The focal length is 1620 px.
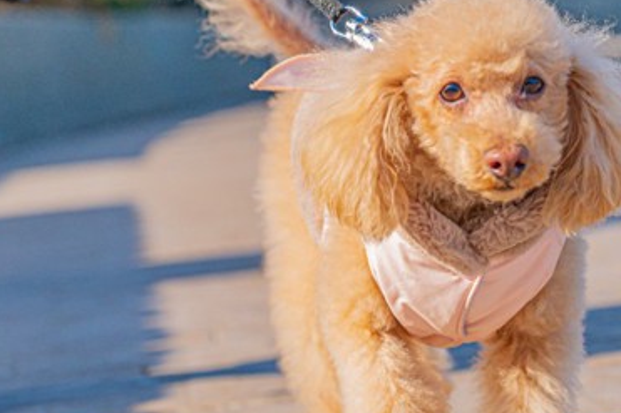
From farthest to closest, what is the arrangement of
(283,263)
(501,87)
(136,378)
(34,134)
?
(34,134) → (136,378) → (283,263) → (501,87)

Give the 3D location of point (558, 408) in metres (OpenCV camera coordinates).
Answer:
(0.41, 0.34, 2.68)

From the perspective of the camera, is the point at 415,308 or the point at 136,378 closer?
the point at 415,308

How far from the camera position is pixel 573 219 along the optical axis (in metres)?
2.63

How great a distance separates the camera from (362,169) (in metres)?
2.58

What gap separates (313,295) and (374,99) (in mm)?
662

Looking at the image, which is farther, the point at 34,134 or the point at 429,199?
the point at 34,134

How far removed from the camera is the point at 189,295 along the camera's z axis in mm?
5651

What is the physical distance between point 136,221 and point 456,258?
5.53 meters

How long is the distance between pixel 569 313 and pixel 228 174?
25.0 feet

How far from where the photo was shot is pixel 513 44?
2533mm

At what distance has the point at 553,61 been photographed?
2.58 meters

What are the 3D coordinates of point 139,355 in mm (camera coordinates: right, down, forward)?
(-485, 424, 4620)

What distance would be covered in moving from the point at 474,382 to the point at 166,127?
1397cm

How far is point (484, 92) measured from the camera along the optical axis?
2529 millimetres

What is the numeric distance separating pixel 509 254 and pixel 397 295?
21 centimetres

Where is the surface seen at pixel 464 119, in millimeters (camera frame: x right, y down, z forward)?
(241, -136, 2530)

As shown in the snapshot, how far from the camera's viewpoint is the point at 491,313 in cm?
270

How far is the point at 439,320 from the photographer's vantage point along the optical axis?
2705 millimetres

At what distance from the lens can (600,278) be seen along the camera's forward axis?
5.20 meters

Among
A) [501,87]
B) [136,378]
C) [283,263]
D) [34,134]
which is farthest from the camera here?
[34,134]

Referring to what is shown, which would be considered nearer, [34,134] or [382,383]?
[382,383]

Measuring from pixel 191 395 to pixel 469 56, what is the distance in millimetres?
1664
